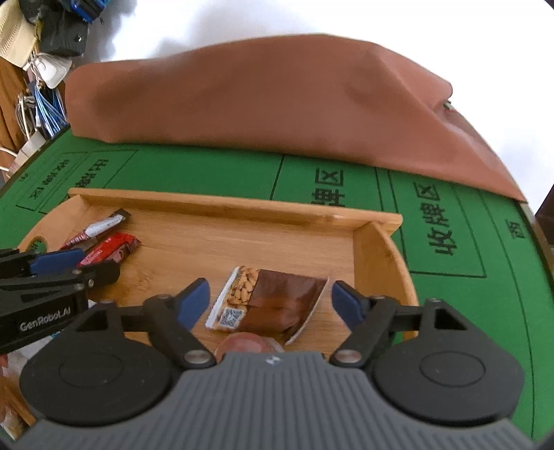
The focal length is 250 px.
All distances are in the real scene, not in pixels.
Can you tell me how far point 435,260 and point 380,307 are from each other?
17.0cm

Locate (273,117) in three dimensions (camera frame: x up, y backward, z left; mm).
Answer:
(137, -324, 1)

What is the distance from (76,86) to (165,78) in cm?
21.6

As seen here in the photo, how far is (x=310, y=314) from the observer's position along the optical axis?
0.153m

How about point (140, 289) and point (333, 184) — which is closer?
point (140, 289)

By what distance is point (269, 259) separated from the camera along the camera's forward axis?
0.672 ft

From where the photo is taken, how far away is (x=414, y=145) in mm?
288

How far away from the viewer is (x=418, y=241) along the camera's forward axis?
0.737 feet

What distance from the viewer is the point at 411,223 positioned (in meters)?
0.241

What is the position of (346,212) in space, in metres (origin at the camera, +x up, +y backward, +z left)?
(0.008, -0.216, -0.062)

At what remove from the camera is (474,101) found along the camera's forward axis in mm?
588

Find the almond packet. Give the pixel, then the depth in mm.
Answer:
(274,301), 159 mm

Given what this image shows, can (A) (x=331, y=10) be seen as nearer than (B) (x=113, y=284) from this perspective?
No

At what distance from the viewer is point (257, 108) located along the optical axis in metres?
0.329

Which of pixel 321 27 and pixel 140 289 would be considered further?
pixel 321 27

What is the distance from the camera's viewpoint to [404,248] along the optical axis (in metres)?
0.221

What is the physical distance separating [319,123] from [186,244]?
221 millimetres

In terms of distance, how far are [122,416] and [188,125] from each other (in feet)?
1.202
